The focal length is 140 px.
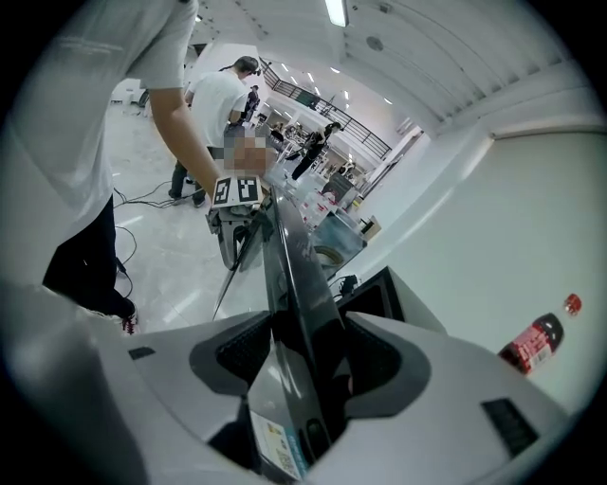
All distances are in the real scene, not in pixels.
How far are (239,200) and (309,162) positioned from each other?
113.69 inches

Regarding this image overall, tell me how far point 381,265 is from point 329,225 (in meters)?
0.659

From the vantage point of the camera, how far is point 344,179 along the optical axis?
2573 millimetres

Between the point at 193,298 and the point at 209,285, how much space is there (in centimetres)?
15.8

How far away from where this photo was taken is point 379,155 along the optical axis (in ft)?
17.042

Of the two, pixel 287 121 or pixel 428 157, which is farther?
pixel 287 121

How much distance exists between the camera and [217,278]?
40.02 inches

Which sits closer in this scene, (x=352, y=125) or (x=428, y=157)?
(x=428, y=157)

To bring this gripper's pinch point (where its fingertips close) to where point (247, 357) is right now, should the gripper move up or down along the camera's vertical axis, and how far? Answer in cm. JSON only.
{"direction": "down", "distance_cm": 2.1}

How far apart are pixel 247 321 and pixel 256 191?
0.264m

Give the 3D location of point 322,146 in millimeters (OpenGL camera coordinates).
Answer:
(290, 1889, -2481)

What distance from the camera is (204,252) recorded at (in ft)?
3.538

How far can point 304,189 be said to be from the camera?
3353mm

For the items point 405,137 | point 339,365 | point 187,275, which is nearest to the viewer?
point 339,365

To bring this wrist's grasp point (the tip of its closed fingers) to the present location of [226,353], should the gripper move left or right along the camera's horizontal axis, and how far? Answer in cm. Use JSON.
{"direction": "left", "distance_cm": 3.5}

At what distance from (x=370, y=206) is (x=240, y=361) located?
275.7 centimetres

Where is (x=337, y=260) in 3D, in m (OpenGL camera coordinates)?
(0.256, -0.152, -1.238)

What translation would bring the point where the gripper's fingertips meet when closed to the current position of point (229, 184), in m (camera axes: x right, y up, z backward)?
(-0.140, 0.162, -0.130)

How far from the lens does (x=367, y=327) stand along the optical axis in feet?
0.265

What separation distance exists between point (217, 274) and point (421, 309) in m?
1.263

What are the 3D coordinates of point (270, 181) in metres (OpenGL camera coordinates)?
(-0.728, 1.202, -2.623)

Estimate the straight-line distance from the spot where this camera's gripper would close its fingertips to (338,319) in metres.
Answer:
0.034

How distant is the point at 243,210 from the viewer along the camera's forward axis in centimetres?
27.9

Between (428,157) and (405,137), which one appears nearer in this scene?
(428,157)

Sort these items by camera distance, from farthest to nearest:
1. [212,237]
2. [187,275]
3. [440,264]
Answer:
1. [212,237]
2. [187,275]
3. [440,264]

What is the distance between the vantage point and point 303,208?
2.288 meters

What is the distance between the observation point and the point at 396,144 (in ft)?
15.623
